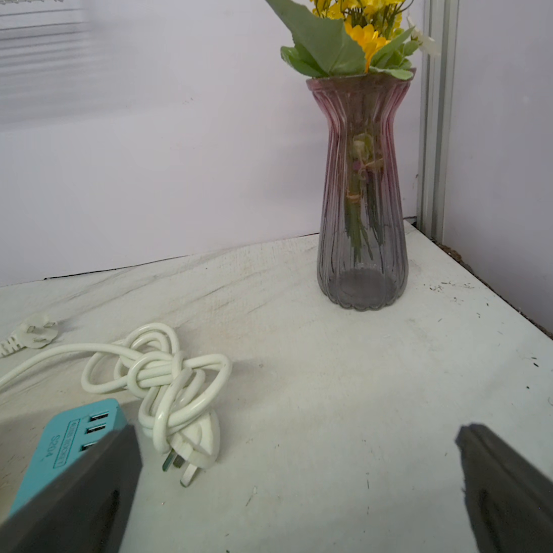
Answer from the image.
How far forward of the tool tip is the blue plastic power strip, along the tool axis? A rough figure will do. Say it as you would aloud. Nine centimetres
Measure the sideways offset of the blue plastic power strip from the jaws. A rough figure will do. Say it as you would aloud. Left: fifteen centimetres
